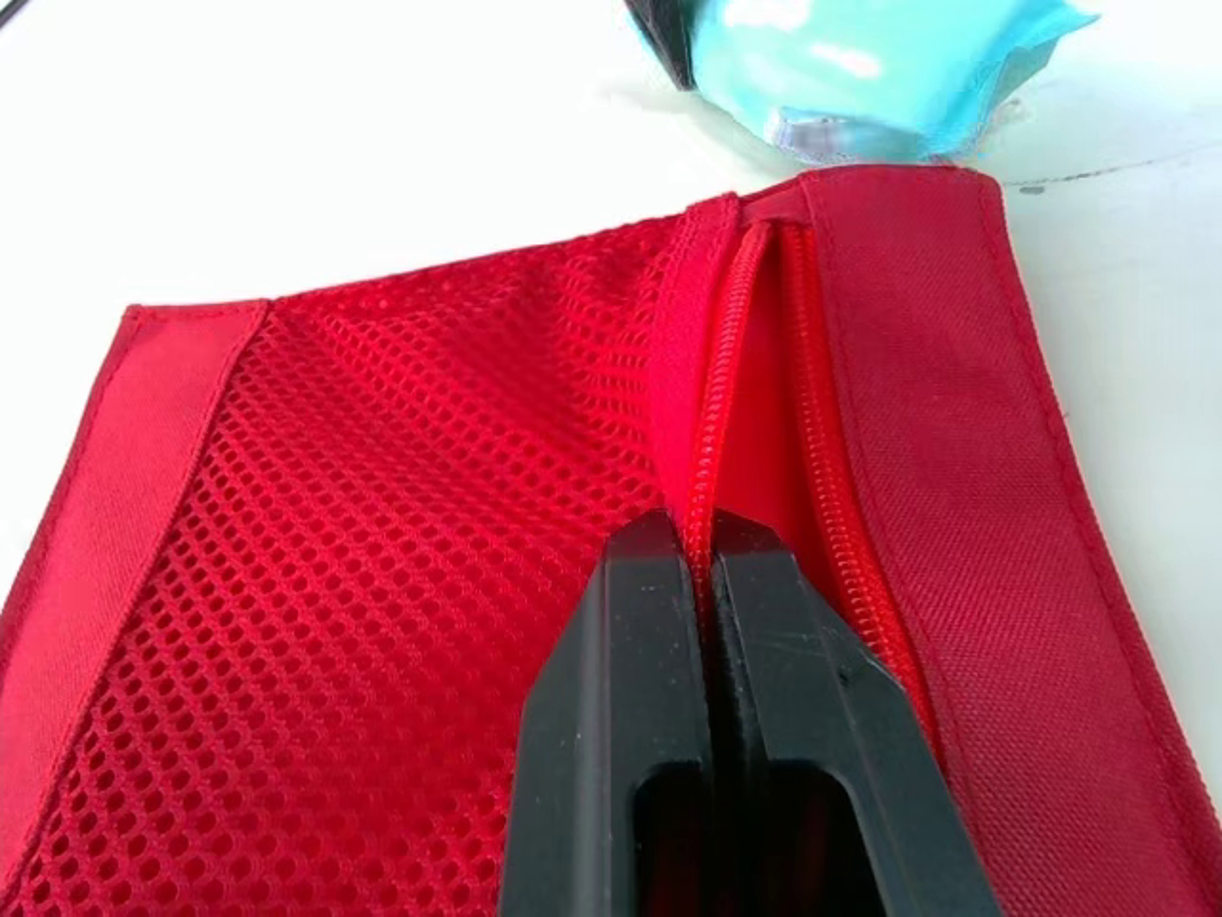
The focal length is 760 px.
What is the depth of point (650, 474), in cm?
10.9
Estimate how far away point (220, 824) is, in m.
0.10
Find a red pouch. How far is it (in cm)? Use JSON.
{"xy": [337, 505], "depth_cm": 12.2}
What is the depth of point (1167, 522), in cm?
10.3
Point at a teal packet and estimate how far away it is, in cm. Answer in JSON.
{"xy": [842, 81], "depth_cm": 13.4}
